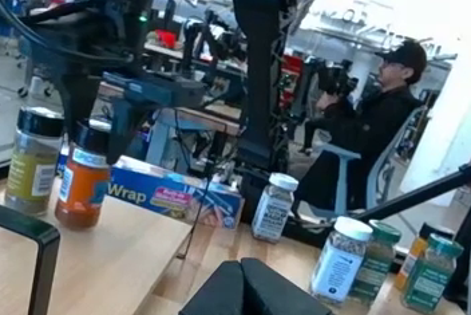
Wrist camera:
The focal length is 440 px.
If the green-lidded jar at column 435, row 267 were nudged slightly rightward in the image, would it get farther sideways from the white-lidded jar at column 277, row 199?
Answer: yes
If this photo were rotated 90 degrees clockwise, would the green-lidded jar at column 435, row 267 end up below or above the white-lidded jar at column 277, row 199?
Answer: below
